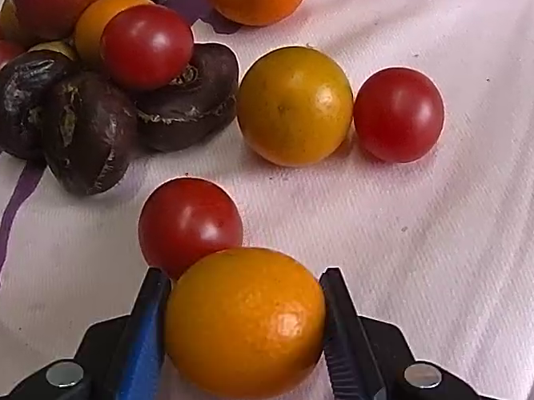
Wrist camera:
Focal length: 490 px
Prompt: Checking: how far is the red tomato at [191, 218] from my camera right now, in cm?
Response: Estimated at 12.6 cm.

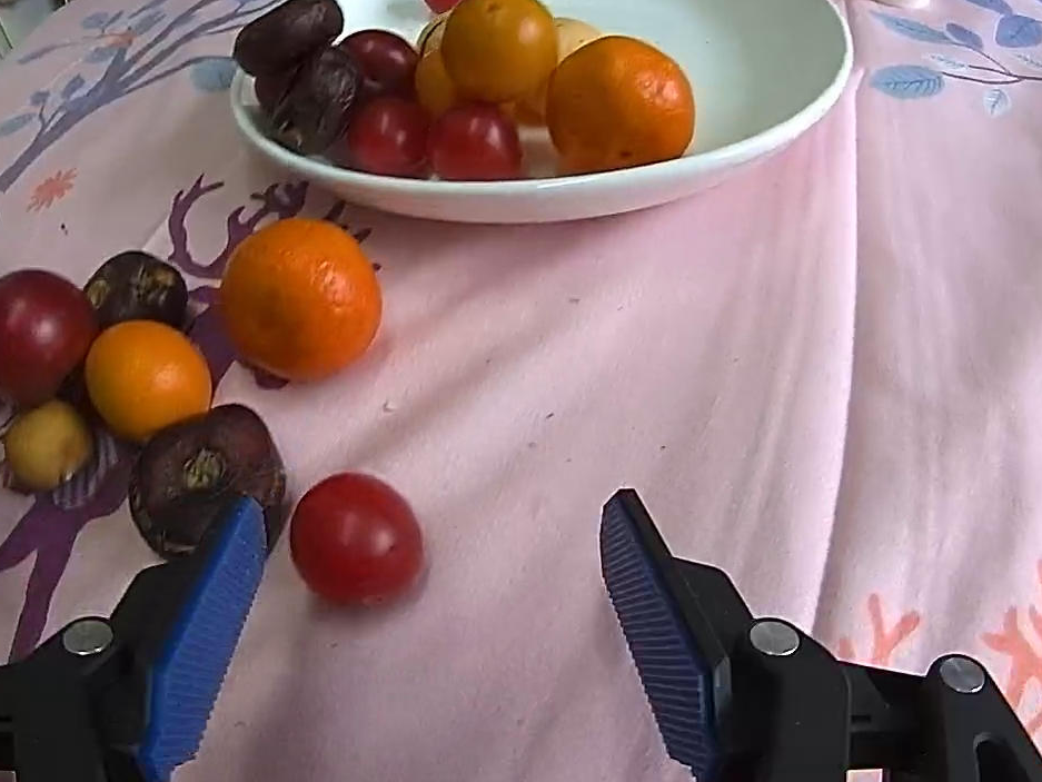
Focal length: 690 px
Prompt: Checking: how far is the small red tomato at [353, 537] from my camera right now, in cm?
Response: Estimated at 13.7 cm.

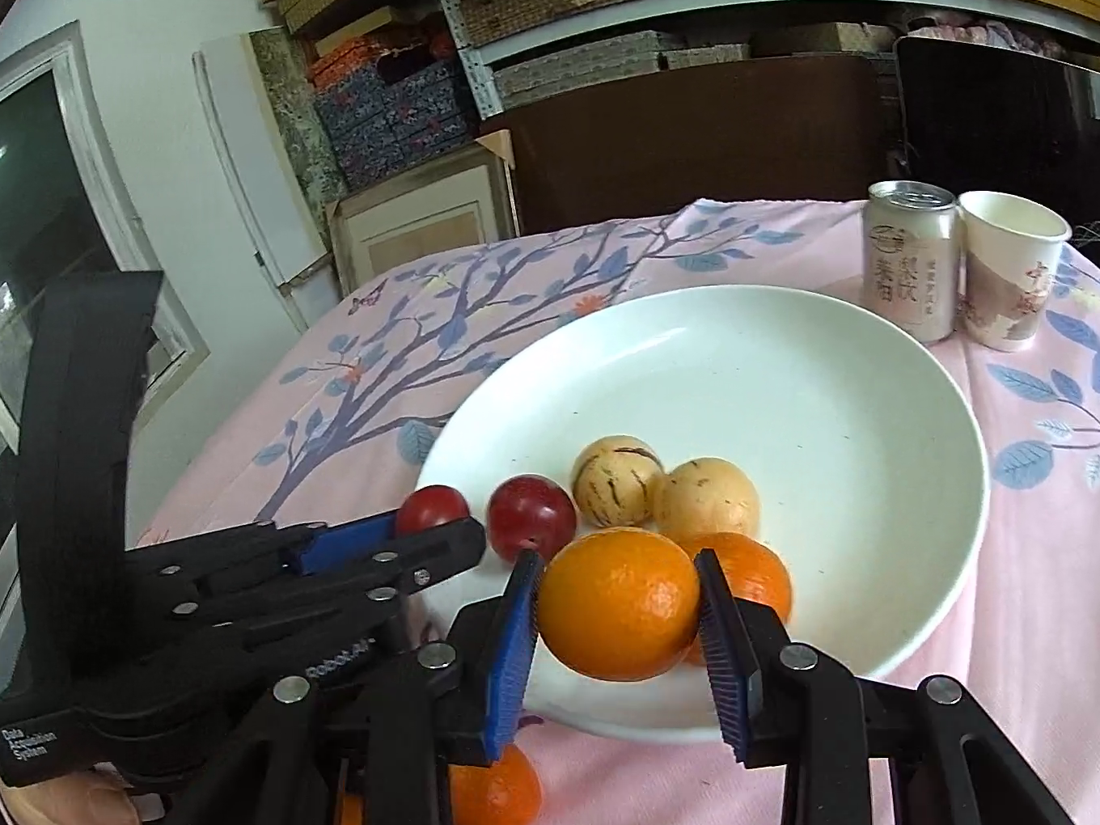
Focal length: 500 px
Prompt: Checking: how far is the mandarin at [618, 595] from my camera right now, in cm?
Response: Estimated at 9.3 cm.

